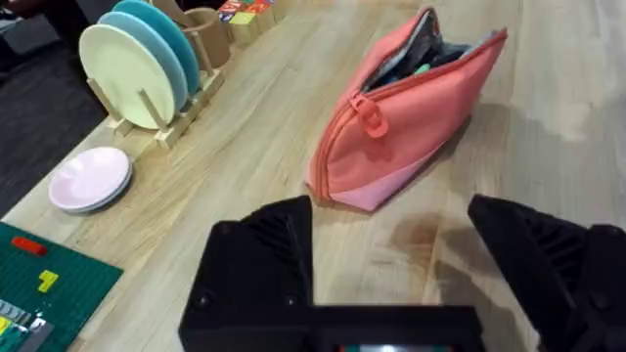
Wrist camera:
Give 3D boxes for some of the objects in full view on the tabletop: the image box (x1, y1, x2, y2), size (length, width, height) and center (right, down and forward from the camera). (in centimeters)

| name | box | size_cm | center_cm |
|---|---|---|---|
| pink zipper pouch | [306, 8, 507, 211] | [21.2, 9.6, 9.6] | [7.9, -6.0, 32.8] |

